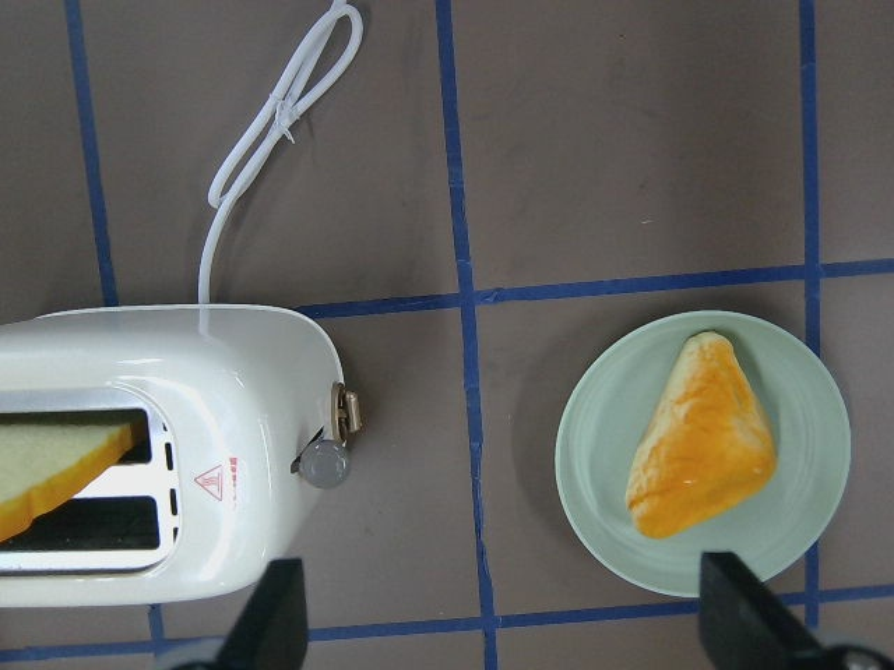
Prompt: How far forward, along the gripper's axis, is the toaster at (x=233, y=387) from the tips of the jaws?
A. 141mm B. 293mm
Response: A

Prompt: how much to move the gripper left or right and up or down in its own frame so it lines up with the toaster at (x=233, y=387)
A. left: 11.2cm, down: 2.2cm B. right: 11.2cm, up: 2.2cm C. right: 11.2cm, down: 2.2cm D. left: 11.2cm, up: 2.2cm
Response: D

